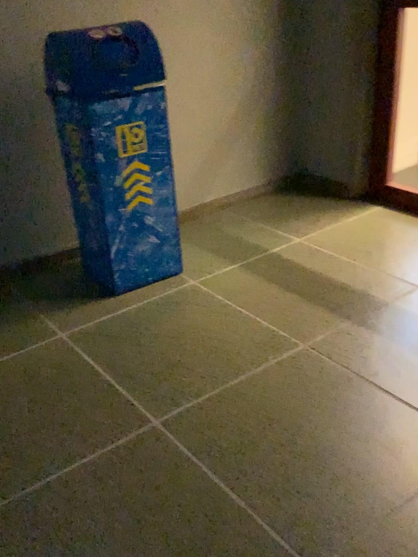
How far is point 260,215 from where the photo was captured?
11.9ft

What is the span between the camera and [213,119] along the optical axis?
3.54m

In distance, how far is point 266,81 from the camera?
367 cm

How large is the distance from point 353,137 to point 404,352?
5.54ft

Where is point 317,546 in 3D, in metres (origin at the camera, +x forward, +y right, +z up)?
(1.59, 0.28, -0.68)

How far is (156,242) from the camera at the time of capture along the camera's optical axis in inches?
114

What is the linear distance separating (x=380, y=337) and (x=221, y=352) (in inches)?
23.9

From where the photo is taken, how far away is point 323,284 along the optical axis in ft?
9.28

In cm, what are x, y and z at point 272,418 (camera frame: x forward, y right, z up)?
(204, 21, -45)

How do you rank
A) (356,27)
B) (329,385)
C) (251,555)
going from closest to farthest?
1. (251,555)
2. (329,385)
3. (356,27)

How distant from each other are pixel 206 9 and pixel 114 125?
3.62 feet

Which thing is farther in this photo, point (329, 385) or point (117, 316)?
point (117, 316)

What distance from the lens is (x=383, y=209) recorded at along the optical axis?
3.59 metres

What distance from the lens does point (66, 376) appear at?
7.62 feet

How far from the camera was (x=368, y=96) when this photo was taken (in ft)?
11.4

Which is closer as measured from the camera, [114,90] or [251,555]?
[251,555]

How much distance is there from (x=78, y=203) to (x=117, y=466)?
4.46 ft

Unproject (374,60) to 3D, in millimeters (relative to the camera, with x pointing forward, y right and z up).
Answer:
(3396, 872, 1152)

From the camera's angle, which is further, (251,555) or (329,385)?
(329,385)

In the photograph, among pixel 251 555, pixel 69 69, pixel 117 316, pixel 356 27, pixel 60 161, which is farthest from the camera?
pixel 356 27

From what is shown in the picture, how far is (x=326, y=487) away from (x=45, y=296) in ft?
5.37

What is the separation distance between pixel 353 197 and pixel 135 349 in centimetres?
188

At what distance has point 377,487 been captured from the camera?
1.76 meters
